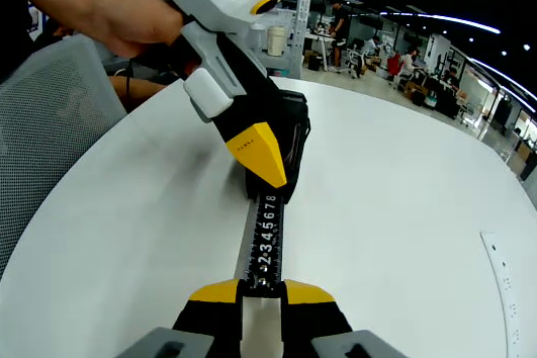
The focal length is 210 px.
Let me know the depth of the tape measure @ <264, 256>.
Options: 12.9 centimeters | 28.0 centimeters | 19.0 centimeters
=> 12.9 centimeters
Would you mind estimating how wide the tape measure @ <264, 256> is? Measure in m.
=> 0.019 meters
